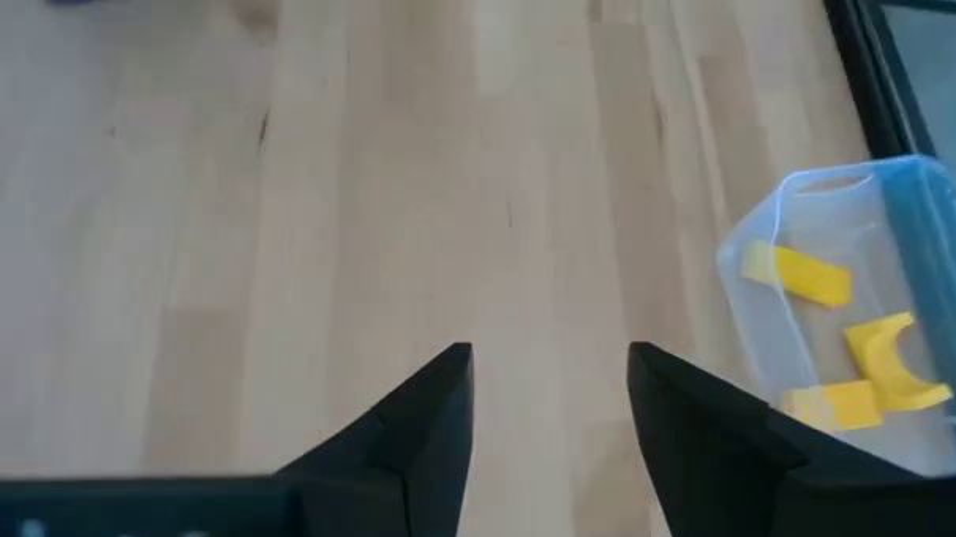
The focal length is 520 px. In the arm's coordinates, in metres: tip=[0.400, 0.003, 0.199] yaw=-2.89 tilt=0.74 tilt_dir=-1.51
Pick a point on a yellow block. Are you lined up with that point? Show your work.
Yellow block: at (812, 278)
Going straight down, the gripper lands at: (460, 440)
Gap right in the image ≈ 0.247 m
Gap up in the image ≈ 0.112 m
Image right, in the arm's axes = (cos(yaw), sin(yaw)) = (cos(-2.89), sin(-2.89)) = (-0.969, -0.249)
Image up, in the arm's axes = (-sin(yaw), cos(yaw)) = (0.249, -0.969)
Move = gap right × image right + gap up × image up = 0.247 × (-0.969, -0.249) + 0.112 × (0.249, -0.969) = (-0.211, -0.170) m
Target = tip + move = (0.400, 0.003) + (-0.211, -0.170) = (0.189, -0.167) m
Distance to move = √((-0.211)² + (-0.170)²) = 0.271 m
Lined up (within 0.02 m)? 0.271 ≥ 0.02, so no
